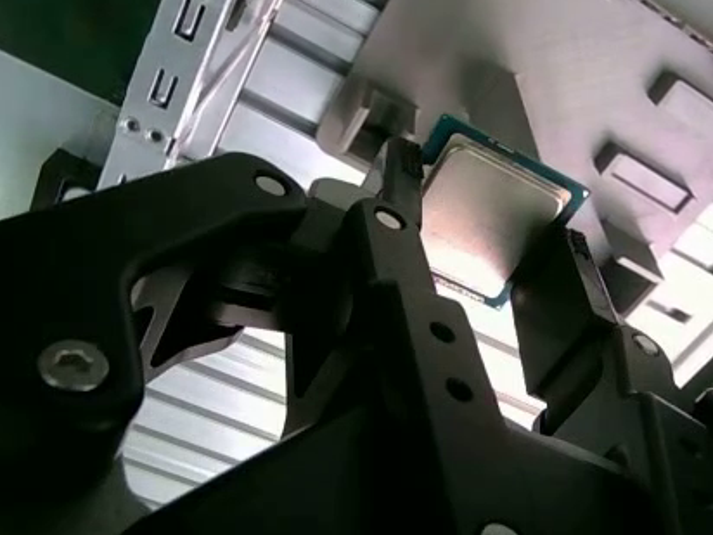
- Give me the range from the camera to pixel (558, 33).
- ~338 millimeters
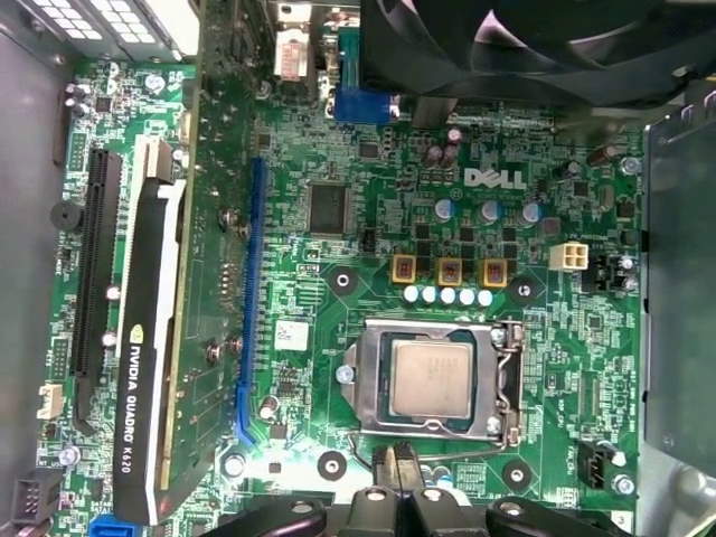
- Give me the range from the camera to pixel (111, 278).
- ~176 millimeters
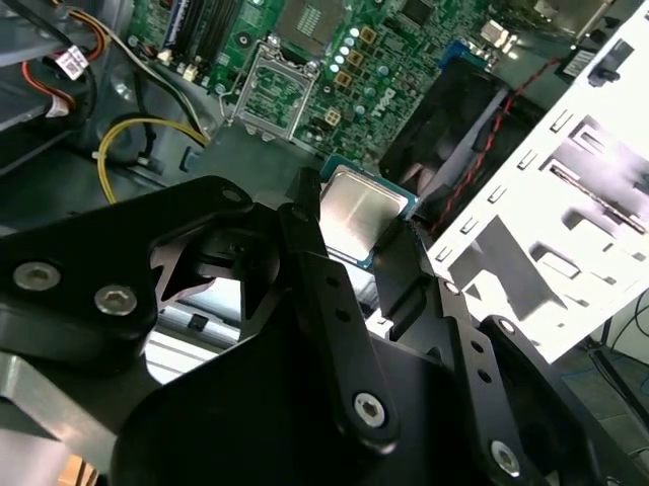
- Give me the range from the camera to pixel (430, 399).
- ~80 millimeters
